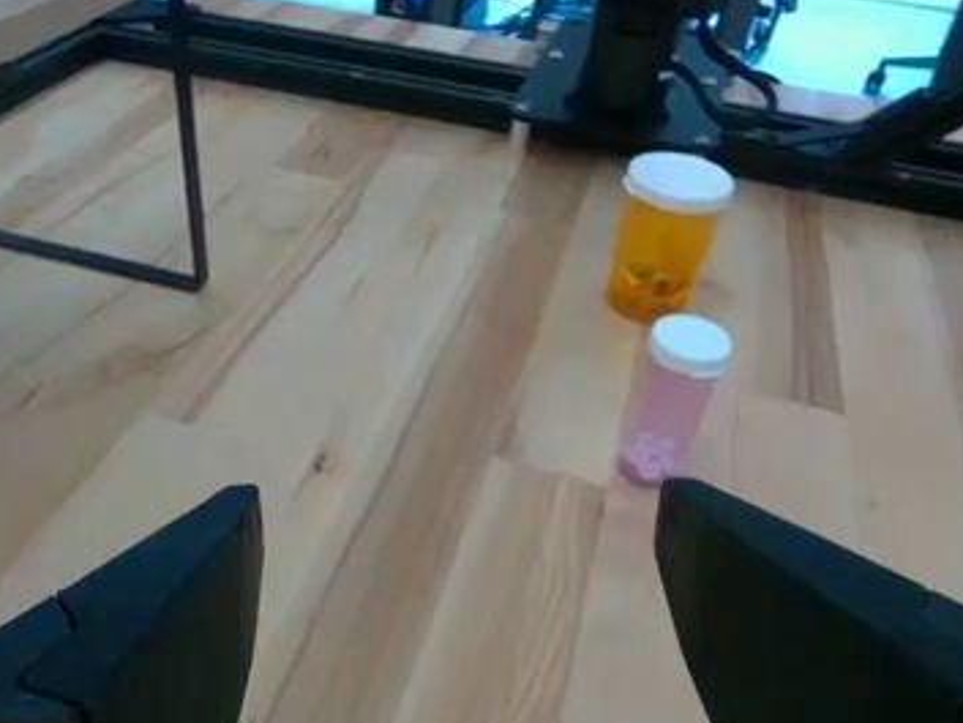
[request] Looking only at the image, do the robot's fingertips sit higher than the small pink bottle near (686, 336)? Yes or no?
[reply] No.
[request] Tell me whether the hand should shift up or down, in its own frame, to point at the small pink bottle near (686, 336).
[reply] Move the gripper down.
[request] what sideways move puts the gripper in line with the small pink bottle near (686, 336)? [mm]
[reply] 92 mm right or so.
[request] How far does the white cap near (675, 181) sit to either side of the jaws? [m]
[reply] Estimate: 0.117 m right.
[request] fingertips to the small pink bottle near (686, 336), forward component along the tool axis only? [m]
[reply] Something like 0.184 m.
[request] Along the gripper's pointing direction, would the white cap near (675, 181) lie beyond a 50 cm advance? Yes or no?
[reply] no
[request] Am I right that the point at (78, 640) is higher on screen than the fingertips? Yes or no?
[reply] No.
